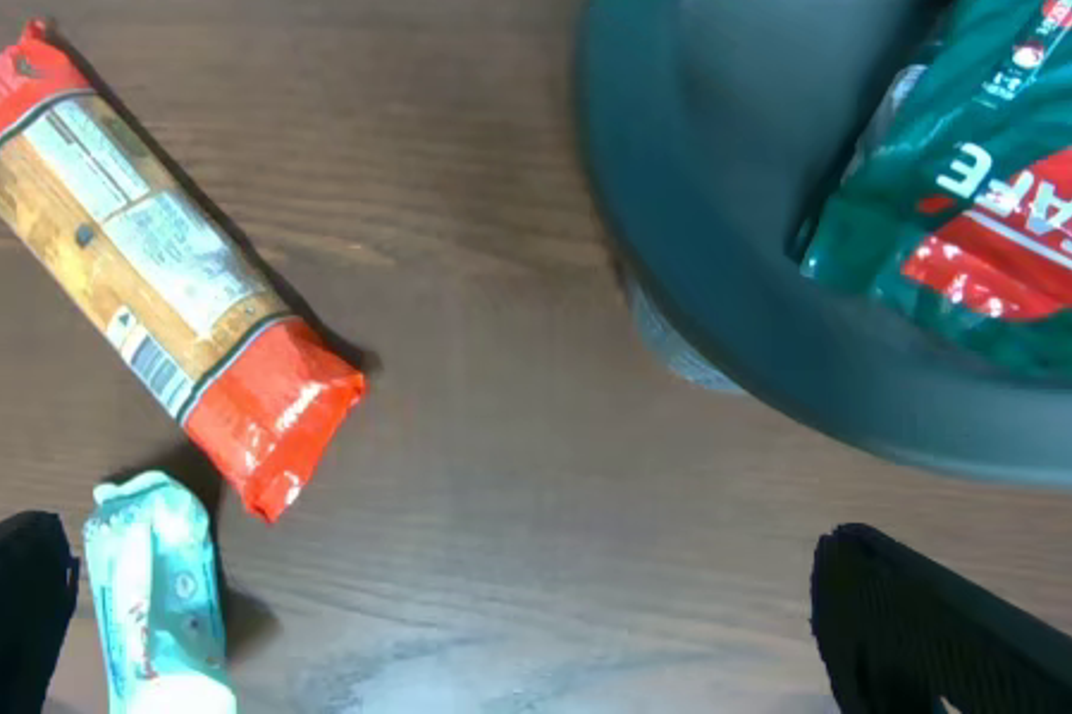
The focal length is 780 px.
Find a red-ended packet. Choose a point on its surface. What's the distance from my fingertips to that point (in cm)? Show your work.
Where the fingertips would meet: at (432, 559), depth ~ 9.5 cm
Red-ended packet: at (237, 368), depth ~ 37.3 cm
Forward = object depth - fingertip depth = 37.3 - 9.5 = 27.8 cm
Right of the fingertips ~ -9.7 cm
Down from the fingertips ~ 0.7 cm
Total distance = sqrt(forward**2 + right**2 + down**2) = sqrt(27.8**2 + (-9.7)**2 + 0.7**2) = 29.5 cm
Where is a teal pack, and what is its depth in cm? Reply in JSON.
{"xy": [1006, 223], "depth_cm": 31.8}
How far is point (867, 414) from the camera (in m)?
0.121
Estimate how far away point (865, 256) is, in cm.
35.2
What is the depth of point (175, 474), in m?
0.404
